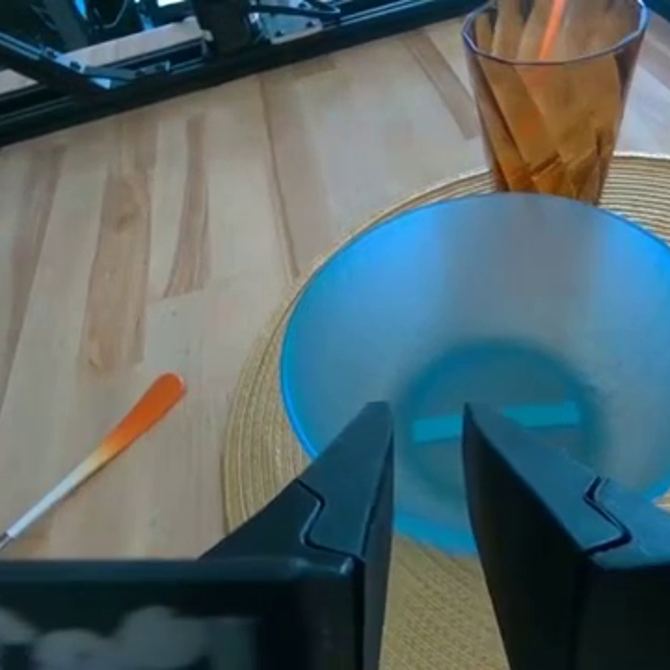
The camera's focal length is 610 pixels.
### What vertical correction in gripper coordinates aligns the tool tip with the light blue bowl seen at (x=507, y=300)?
down 3.9 centimeters

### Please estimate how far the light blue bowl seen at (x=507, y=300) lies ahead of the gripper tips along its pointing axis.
20.4 centimeters

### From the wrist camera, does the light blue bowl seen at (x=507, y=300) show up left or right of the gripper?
right

